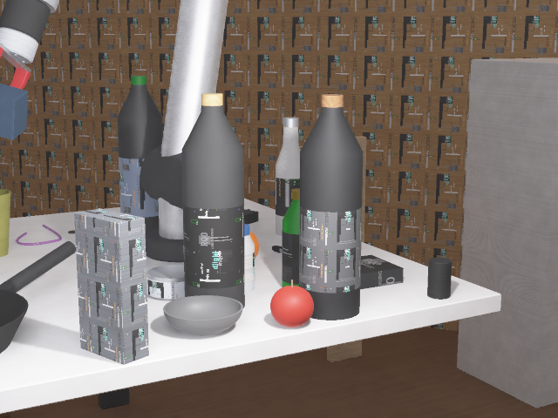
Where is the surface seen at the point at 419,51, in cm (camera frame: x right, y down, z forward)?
(58.8, -65.7, 358.0)

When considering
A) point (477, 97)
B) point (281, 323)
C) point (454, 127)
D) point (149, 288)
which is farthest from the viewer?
point (454, 127)

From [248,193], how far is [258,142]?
0.809ft

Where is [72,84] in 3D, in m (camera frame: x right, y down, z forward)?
(-1.007, -0.607, 4.187)

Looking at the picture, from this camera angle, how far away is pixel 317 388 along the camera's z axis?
3147 mm

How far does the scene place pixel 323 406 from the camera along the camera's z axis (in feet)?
9.85

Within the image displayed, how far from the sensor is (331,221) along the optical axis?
3.844ft

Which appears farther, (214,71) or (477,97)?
(477,97)

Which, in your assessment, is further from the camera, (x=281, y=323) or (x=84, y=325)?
(x=281, y=323)

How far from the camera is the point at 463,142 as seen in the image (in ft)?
11.78

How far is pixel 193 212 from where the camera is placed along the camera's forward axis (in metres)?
1.20

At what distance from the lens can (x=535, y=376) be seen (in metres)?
2.97

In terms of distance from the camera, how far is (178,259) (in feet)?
4.90

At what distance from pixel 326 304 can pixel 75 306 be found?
0.37 meters

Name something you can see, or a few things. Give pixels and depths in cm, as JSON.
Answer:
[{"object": "can", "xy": [166, 282], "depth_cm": 127.6}]

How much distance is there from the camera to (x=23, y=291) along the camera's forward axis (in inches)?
52.45

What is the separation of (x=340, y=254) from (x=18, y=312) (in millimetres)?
439

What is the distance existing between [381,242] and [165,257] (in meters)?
2.39
